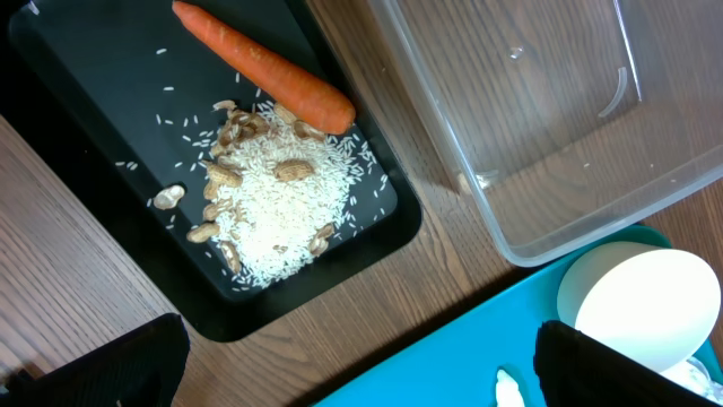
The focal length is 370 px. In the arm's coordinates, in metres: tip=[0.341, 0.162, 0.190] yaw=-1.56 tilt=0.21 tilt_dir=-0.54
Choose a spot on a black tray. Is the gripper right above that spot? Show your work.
Black tray: at (86, 43)
Spot straight below the gripper: (333, 180)
Offset right in the picture ≈ -0.163 m
Offset up in the picture ≈ 0.094 m
Picture right, in the arm's axes = (cos(yaw), sin(yaw)) = (cos(-1.56), sin(-1.56)) = (0.011, -1.000)
Picture up, in the arm's axes = (-sin(yaw), cos(yaw)) = (1.000, 0.011)
Move = offset right × picture right + offset up × picture up = -0.163 × (0.011, -1.000) + 0.094 × (1.000, 0.011) = (0.092, 0.164) m
Goal = tip + move = (0.341, 0.162) + (0.092, 0.164) = (0.433, 0.326) m
Length of the move = √(0.092² + 0.164²) = 0.188 m
Lined up (within 0.02 m)? 0.188 ≥ 0.02, so no
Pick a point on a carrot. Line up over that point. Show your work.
Carrot: at (320, 105)
Spot straight below the gripper: (333, 180)
Offset right in the picture ≈ -0.009 m
Offset up in the picture ≈ 0.055 m
Picture right, in the arm's axes = (cos(yaw), sin(yaw)) = (cos(-1.56), sin(-1.56)) = (0.011, -1.000)
Picture up, in the arm's axes = (-sin(yaw), cos(yaw)) = (1.000, 0.011)
Move = offset right × picture right + offset up × picture up = -0.009 × (0.011, -1.000) + 0.055 × (1.000, 0.011) = (0.055, 0.010) m
Goal = tip + move = (0.341, 0.162) + (0.055, 0.010) = (0.396, 0.172) m
Length of the move = √(0.055² + 0.010²) = 0.056 m
Lined up before moving (within 0.02 m)? 0.056 ≥ 0.02, so no
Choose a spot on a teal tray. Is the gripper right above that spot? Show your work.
Teal tray: at (441, 373)
Spot straight below the gripper: (333, 180)
Offset right in the picture ≈ 0.098 m
Offset up in the picture ≈ -0.189 m
Picture right, in the arm's axes = (cos(yaw), sin(yaw)) = (cos(-1.56), sin(-1.56)) = (0.011, -1.000)
Picture up, in the arm's axes = (-sin(yaw), cos(yaw)) = (1.000, 0.011)
Move = offset right × picture right + offset up × picture up = 0.098 × (0.011, -1.000) + (-0.189) × (1.000, 0.011) = (-0.188, -0.100) m
Goal = tip + move = (0.341, 0.162) + (-0.188, -0.100) = (0.153, 0.062) m
Length of the move = √((-0.188)² + (-0.100)²) = 0.213 m
Lined up (within 0.02 m)? 0.213 ≥ 0.02, so no
